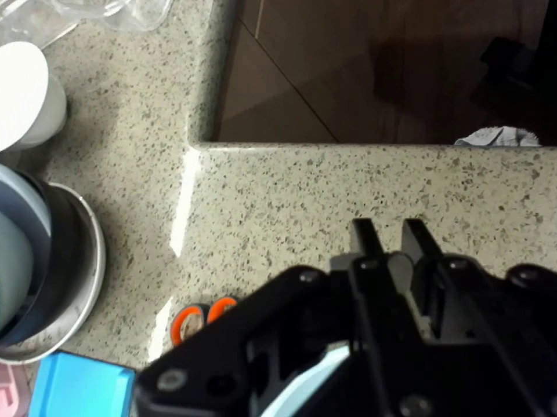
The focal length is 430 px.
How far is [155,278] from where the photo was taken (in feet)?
1.362

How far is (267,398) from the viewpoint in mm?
97

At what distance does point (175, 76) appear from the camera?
1.520 ft

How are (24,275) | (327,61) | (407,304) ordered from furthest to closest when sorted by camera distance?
(327,61), (24,275), (407,304)

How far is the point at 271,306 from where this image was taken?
0.349 ft

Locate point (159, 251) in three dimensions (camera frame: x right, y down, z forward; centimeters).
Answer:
(-11.4, 4.1, 42.1)

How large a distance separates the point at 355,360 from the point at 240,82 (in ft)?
1.615

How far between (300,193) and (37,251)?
23.3 centimetres

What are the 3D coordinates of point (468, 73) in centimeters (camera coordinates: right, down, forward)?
(55.0, -39.1, 119.2)

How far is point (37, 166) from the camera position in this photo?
1.698ft

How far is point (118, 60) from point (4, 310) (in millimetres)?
293

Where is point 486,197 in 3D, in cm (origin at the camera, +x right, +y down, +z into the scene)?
(15.6, -0.9, 30.8)

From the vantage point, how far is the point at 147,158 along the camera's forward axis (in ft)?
1.488

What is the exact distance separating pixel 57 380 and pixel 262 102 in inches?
15.89

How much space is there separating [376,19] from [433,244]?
1.263m

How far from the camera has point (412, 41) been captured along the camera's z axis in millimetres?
1280

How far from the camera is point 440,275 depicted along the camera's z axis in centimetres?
12.1

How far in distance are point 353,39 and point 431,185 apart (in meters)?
0.785

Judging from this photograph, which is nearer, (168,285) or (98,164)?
(168,285)

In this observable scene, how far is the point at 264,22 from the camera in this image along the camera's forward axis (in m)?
0.593

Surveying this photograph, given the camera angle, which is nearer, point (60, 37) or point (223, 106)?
point (223, 106)

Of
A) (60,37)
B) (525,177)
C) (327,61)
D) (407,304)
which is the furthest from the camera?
(327,61)
